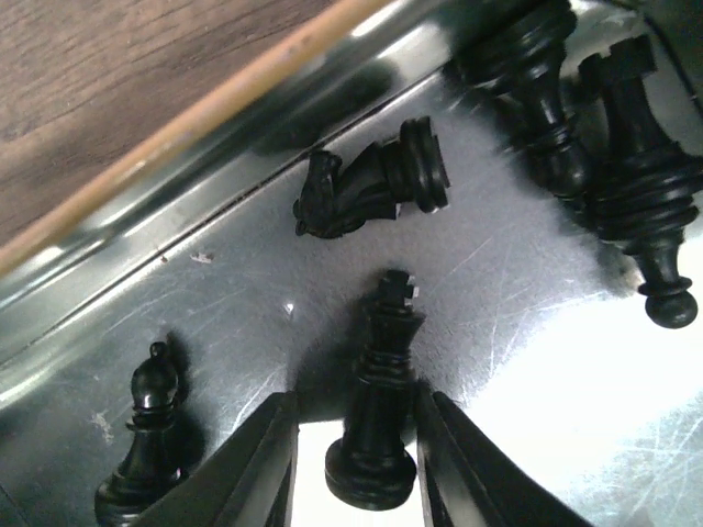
Can you tell how far the surface at x=546, y=277 is from the camera (centimeters)? 9.0 cm
What distance separates the surface at x=502, y=438 from the surface at x=393, y=460 (centimeters)? 2.8 cm
What's the range from the camera to the surface at x=486, y=210 (centimeters)? 8.9 cm
So how far away from us is the surface at x=144, y=33 in this picture (centimeters)? 9.3 cm
What's the depth to the surface at x=679, y=202 (centimeters)? 7.2 cm
please estimate depth for the surface at x=393, y=460
In centimeters, please. 8.6 cm
Measure the surface at x=546, y=277 to the surface at x=486, y=210, straight line. In centimeters, please. 1.9 cm
